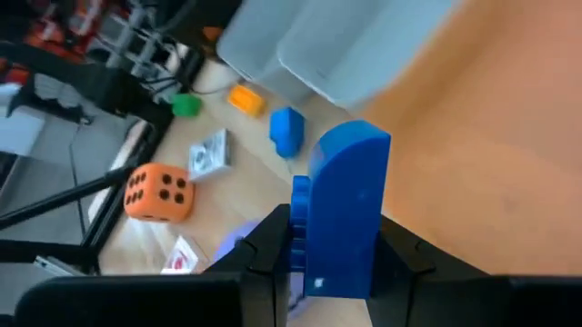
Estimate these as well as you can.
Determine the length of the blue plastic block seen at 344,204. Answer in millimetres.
51mm.
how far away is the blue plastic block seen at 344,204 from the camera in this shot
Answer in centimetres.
7.8cm.
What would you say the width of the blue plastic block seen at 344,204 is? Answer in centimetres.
2.6cm.
